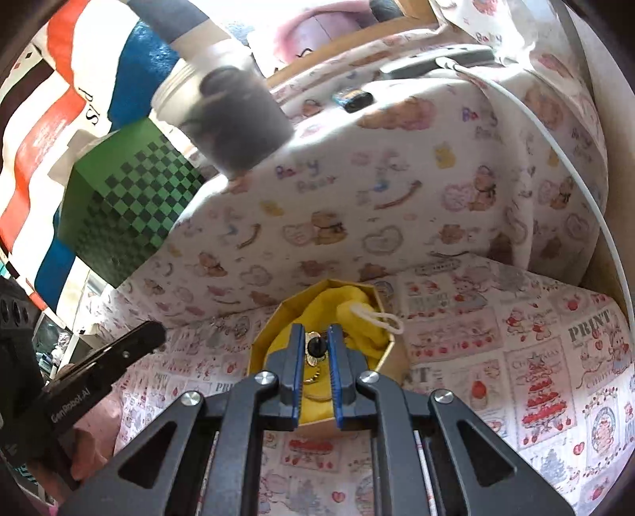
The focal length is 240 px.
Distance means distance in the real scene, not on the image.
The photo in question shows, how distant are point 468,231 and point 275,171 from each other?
164 millimetres

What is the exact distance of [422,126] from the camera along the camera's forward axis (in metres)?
0.12

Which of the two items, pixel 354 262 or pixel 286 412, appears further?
pixel 354 262

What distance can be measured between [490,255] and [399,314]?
109 mm

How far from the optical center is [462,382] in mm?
128

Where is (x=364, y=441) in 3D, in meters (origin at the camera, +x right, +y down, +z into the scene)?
(0.033, 0.118, 0.133)

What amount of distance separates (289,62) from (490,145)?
11.42 inches

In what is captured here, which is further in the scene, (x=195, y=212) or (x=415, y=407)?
(x=195, y=212)

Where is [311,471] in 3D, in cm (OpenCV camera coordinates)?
(-0.3, 15.0, 13.2)

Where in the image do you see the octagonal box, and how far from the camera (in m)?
(277, 317), 0.217 m

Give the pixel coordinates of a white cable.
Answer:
(572,169)

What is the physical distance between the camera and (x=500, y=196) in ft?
0.48

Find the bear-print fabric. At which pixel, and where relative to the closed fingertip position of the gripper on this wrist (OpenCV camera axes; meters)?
(397, 190), offset (0.055, -0.090, 0.027)

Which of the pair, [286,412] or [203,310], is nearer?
[286,412]

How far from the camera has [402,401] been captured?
66 mm

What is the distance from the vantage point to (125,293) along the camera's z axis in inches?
12.82

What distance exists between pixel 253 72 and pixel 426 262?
22.5cm

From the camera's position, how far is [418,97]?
0.11m

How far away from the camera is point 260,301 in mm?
287

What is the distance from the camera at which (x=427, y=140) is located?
0.13 meters
